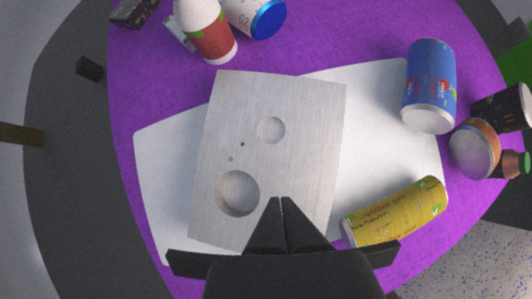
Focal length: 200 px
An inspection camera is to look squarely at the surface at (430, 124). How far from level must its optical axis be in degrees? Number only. 0
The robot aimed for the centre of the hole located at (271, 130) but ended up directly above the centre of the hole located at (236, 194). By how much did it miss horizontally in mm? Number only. 76
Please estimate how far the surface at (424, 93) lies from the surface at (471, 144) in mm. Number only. 106
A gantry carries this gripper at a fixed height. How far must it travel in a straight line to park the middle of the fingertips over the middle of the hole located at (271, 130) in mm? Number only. 62
